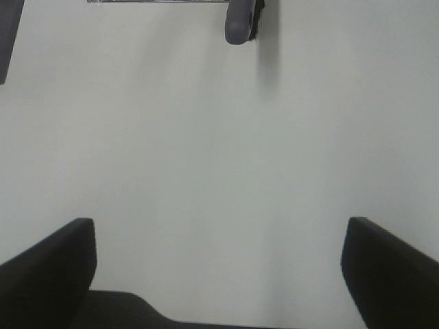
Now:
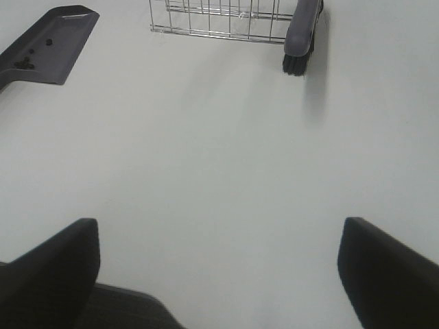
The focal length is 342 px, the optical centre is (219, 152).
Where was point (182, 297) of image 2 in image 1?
[159, 291]
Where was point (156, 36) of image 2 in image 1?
[94, 7]
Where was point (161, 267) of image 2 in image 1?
[136, 266]
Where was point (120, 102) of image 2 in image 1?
[68, 96]
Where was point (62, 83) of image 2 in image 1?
[4, 82]
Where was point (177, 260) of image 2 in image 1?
[150, 257]
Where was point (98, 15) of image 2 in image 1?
out of view
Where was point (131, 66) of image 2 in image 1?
[73, 50]
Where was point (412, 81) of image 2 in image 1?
[364, 33]
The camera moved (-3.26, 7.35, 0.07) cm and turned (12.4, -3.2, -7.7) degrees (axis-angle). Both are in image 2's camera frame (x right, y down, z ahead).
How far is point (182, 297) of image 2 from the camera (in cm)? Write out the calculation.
Match in image 1: (159, 291)
Lens distortion: small
Without the rotation = (159, 291) rotated by (-12.4, 3.2, 7.7) degrees = (147, 375)
Disparity in y = 375 − 297 = 78 px
Pixels from centre = 375 − 152 = 223 px
Depth = (focal length × move down − pixels from centre × move ahead) ÷ disparity = (342 × 7.35 − 223 × 0.07) ÷ 78 = (2513.7 − 15.61) ÷ 78 = 2498.09 ÷ 78 = 32.0 cm
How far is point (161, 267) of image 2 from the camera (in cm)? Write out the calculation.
Match in image 1: (136, 266)
Lens distortion: small
Without the rotation = (136, 266) rotated by (-12.4, 3.2, 7.7) degrees = (128, 341)
Disparity in y = 341 − 267 = 74 px
Pixels from centre = 341 − 152 = 189 px
Depth = (focal length × move down − pixels from centre × move ahead) ÷ disparity = (342 × 7.35 − 189 × 0.07) ÷ 74 = (2513.7 − 13.23) ÷ 74 = 2500.47 ÷ 74 = 33.8 cm
